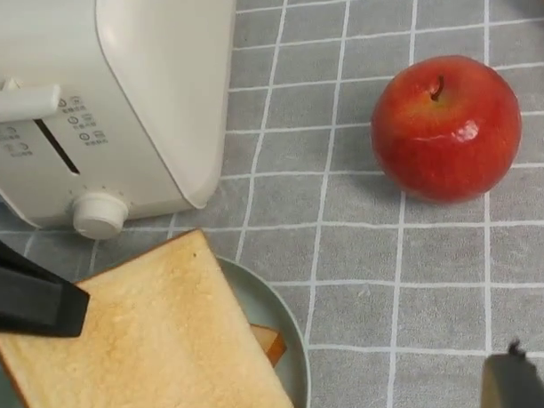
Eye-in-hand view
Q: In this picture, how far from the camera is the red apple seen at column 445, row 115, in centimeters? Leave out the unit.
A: 41.9
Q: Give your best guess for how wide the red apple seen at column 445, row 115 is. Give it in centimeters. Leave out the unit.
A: 7.9
